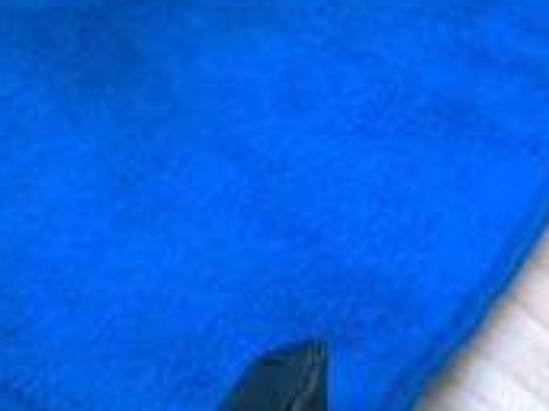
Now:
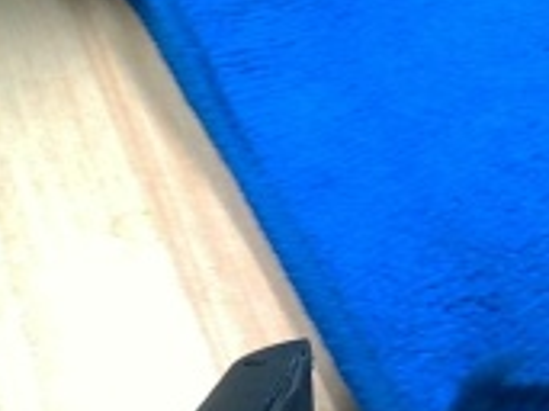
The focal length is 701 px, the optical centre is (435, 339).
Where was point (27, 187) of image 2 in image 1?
out of view
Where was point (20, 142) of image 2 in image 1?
out of view
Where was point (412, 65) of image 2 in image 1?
out of view
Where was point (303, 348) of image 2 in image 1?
on the gripper
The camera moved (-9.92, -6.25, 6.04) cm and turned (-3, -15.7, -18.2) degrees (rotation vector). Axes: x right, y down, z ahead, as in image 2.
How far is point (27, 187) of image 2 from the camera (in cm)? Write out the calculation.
Same point in image 1: out of view, so can't triangulate
Depth by eye ≈ 13.1 cm
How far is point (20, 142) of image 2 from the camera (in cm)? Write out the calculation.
Same point in image 1: out of view, so can't triangulate
Depth by eye ≈ 13.6 cm
